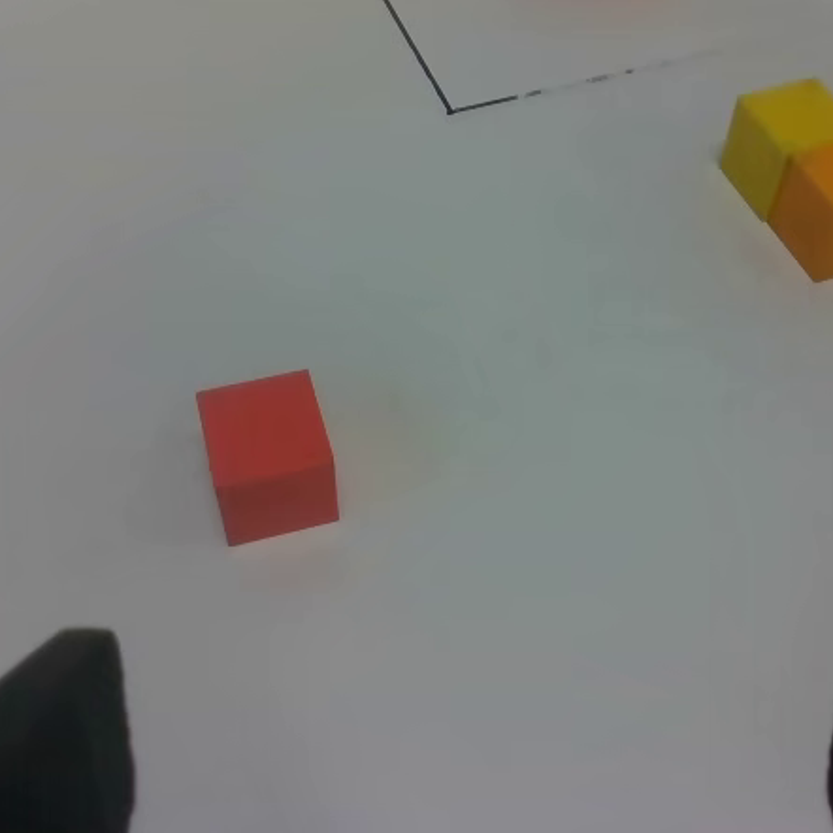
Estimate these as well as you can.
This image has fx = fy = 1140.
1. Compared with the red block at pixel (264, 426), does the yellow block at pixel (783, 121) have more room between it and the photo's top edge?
no
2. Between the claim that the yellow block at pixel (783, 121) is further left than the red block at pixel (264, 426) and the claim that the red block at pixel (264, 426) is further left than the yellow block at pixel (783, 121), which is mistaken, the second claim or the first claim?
the first claim
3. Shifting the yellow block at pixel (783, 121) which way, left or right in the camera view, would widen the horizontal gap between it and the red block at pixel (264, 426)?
right
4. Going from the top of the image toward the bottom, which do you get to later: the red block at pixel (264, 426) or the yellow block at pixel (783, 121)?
the red block
